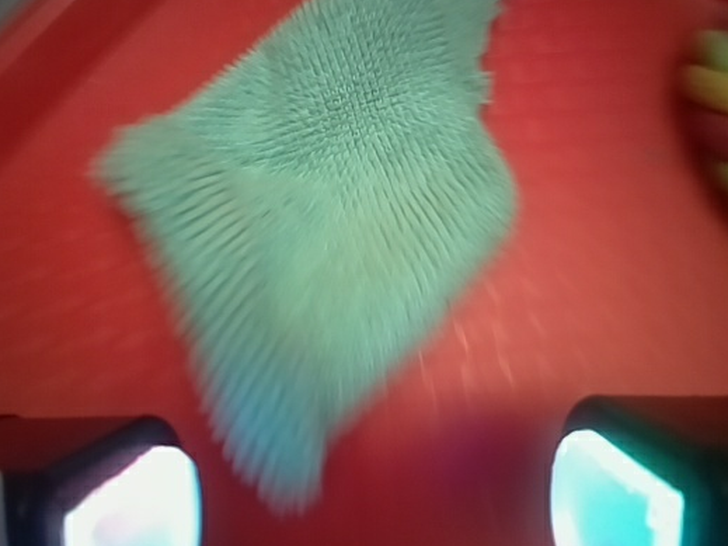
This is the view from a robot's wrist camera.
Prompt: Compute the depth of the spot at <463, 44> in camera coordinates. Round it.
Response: Looks like 13 cm.

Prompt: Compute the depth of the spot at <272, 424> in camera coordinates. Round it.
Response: Looks like 10 cm.

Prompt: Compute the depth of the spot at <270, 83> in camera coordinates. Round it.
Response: Looks like 12 cm.

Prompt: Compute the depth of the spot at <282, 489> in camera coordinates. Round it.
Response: Looks like 10 cm.

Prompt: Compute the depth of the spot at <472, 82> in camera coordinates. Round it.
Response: Looks like 12 cm.

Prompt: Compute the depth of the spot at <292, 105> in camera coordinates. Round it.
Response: Looks like 12 cm.

